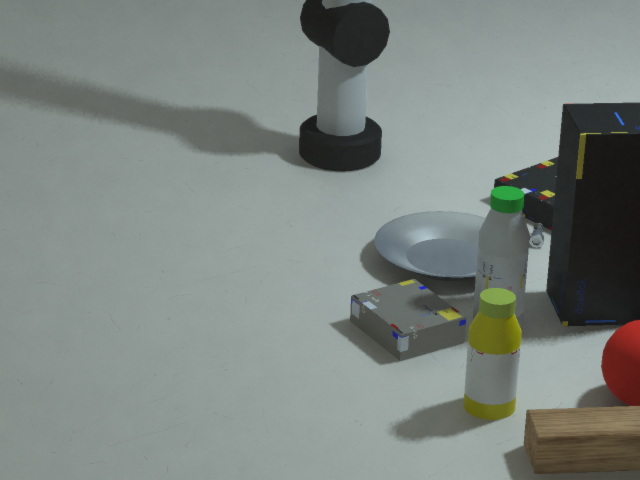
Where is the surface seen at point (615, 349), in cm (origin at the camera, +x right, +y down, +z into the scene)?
(25.1, 9.3, 169.6)

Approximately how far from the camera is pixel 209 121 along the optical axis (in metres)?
2.256

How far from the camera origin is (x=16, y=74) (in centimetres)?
236.6

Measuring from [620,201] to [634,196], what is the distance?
0.044ft

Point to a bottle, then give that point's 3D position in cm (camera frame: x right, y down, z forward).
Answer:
[493,357], at (14.5, 9.8, 167.0)

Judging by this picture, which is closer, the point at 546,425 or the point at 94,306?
the point at 546,425

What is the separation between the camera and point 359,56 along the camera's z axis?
6.871 feet

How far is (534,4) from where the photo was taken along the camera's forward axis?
103.95 inches

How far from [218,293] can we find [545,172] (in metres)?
0.408

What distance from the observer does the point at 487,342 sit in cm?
166.5

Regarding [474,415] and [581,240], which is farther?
[581,240]

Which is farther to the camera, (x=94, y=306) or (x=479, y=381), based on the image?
(x=94, y=306)

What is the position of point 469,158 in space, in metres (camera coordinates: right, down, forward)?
(0.163, -0.089, 2.185)

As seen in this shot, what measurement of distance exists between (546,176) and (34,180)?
1.760ft

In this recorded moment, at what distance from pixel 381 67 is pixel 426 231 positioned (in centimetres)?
46.8

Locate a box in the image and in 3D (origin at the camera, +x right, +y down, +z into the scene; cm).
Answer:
[407,319], at (7.8, 7.1, 179.3)

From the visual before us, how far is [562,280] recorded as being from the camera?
184.3cm

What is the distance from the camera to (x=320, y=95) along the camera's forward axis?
2137 millimetres

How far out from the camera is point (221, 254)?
1.960 metres
